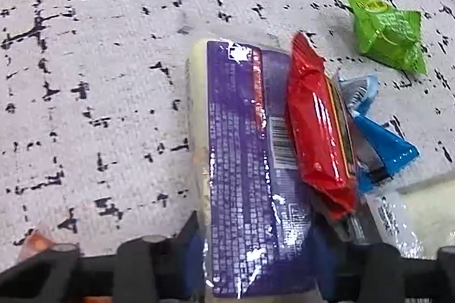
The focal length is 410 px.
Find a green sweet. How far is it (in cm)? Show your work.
Location: (387, 32)
Endpoints: (372, 58), (393, 6)
Size in pixels = sqrt((393 - 372)**2 + (58 - 6)**2) = 56 px
Real size ~ 3.0 cm
Distance from the camera = focal length * real size / size in pixels = 410 * 3.0 / 56 = 22.0 cm
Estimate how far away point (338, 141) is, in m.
0.139
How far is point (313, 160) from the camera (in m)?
0.135
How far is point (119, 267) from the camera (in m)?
0.084
